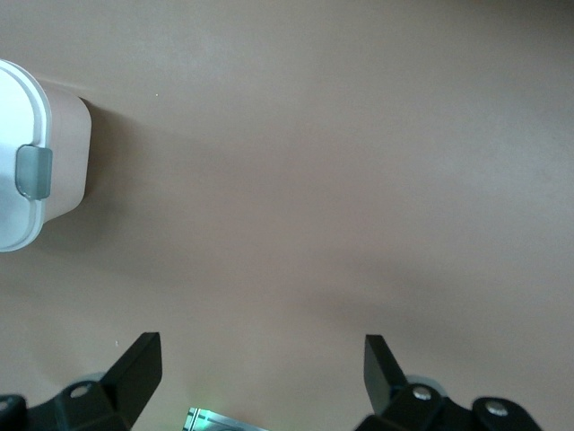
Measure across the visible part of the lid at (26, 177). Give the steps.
Real size ~ 21.5 cm
Endpoints: (26, 72), (26, 244)
Apparent size = 244 - 72 = 172 px
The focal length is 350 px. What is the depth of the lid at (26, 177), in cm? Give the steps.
Depth = focal length * real size / apparent size = 350 * 21.5 / 172 = 43.8 cm
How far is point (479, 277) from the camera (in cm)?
58.5
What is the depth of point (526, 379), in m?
0.620
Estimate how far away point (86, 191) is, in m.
0.582
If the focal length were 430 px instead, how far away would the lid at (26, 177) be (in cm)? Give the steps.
Depth = focal length * real size / apparent size = 430 * 21.5 / 172 = 53.8 cm
